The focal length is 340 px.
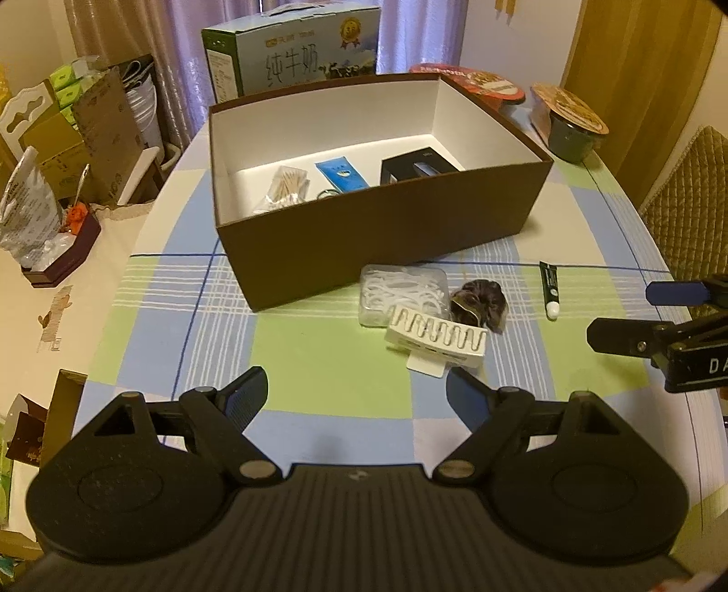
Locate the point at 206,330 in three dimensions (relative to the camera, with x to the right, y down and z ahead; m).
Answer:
(-0.153, 0.042, 0.317)

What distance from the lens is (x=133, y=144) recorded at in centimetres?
103.0

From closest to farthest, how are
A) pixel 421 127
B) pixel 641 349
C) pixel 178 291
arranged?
1. pixel 641 349
2. pixel 178 291
3. pixel 421 127

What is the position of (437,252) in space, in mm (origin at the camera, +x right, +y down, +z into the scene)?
(88, -41, 366)

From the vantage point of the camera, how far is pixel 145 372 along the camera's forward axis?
285mm

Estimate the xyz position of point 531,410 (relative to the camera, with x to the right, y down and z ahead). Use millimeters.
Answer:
(49, 35, 83)

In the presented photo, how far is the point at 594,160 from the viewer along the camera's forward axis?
20.84 inches

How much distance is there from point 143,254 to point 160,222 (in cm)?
5.6

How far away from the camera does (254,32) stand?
0.334 meters

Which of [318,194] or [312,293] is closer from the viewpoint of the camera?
[312,293]

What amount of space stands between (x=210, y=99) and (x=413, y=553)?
169.9cm

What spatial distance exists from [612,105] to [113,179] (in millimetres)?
1512

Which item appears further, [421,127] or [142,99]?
[142,99]

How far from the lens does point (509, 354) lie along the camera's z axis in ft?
1.013

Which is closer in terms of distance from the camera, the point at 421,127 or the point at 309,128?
the point at 309,128

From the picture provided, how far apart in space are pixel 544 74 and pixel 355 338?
0.818 meters

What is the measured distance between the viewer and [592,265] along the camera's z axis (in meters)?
0.376

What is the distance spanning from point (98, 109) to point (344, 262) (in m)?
1.097

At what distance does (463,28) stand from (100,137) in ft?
4.699

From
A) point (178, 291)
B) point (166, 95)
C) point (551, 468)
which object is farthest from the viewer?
point (166, 95)

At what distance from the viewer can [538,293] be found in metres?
0.352

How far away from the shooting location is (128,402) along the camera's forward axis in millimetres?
78

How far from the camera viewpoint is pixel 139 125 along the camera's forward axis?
1.088 m
